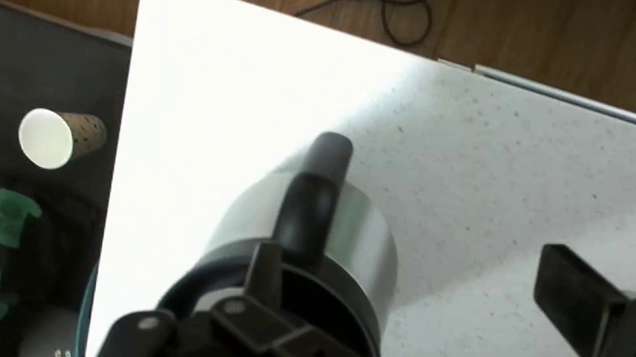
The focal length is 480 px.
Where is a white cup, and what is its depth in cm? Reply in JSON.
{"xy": [61, 135], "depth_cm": 72.3}
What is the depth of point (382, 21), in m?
1.218
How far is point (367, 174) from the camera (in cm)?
39.8
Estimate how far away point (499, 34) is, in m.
1.185
